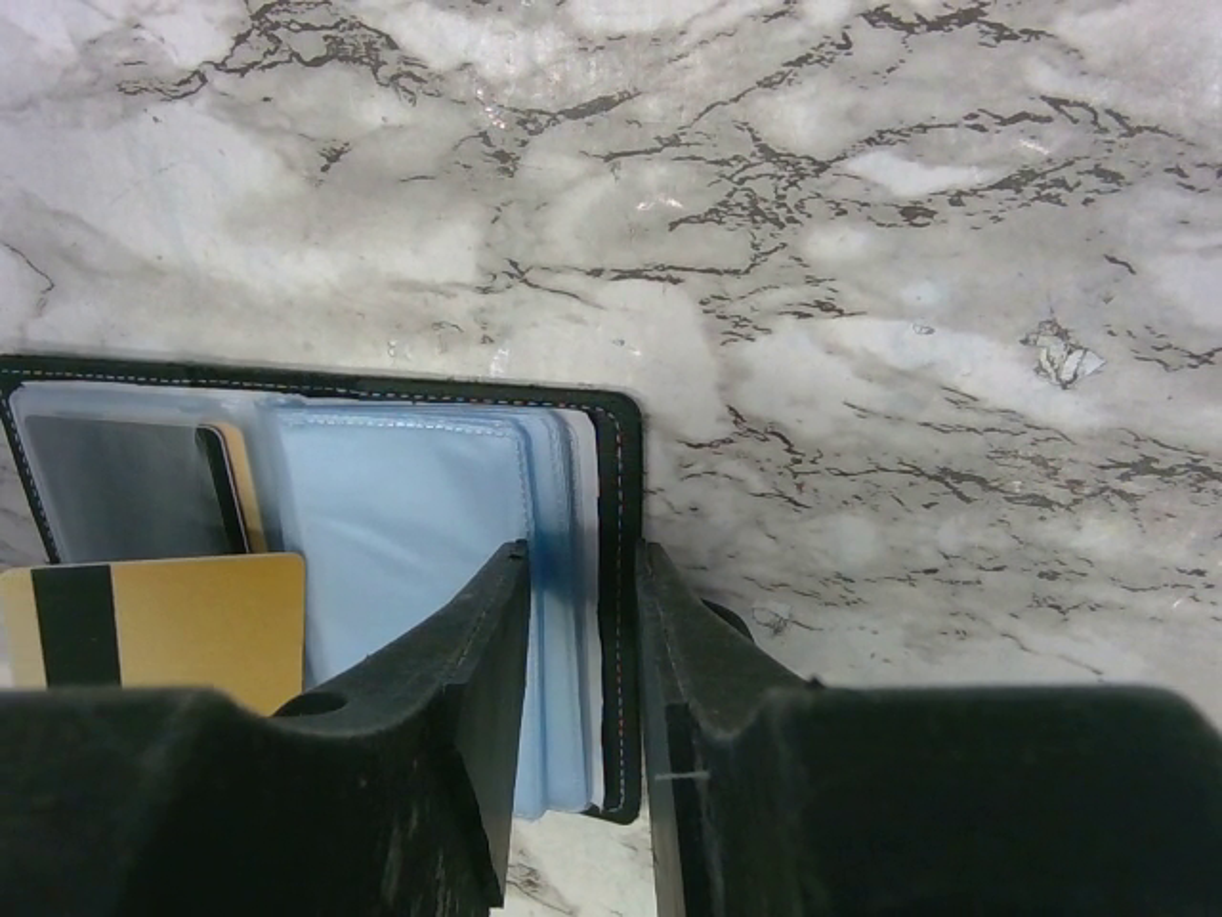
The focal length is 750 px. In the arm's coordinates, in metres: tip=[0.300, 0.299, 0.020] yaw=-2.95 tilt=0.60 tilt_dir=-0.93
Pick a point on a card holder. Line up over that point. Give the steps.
Card holder: pixel (396, 482)
Spot straight below the gripper: (587, 562)
Error right in the picture ≈ -0.040 m
Error up in the picture ≈ 0.014 m
Picture right, in the arm's axes = (cos(yaw), sin(yaw)) = (cos(-2.95), sin(-2.95)) = (-0.982, -0.190)
Picture up, in the arm's axes = (-sin(yaw), cos(yaw)) = (0.190, -0.982)
Move = error right × picture right + error up × picture up = -0.040 × (-0.982, -0.190) + 0.014 × (0.190, -0.982) = (0.042, -0.006) m
New position = tip + move = (0.300, 0.299) + (0.042, -0.006) = (0.342, 0.293) m
Length of the move = √(0.042² + (-0.006)²) = 0.042 m
Lined up before the move (within 0.02 m)? 0.042 ≥ 0.02, so no
